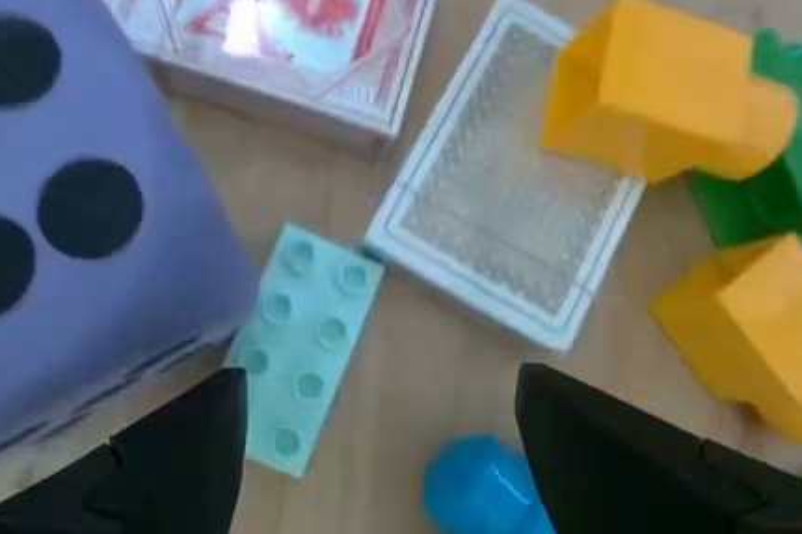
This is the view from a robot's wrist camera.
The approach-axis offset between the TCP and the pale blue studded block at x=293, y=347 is 0.052 m.
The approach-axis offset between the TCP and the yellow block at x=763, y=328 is 0.050 m.
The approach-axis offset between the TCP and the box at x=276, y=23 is 0.088 m.
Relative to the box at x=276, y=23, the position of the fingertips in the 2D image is lower.
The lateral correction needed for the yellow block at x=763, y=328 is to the right.
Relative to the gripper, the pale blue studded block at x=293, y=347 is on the left.
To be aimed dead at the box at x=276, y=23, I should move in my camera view up.
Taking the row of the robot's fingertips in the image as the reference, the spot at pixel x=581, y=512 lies below it.
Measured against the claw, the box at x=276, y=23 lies left.
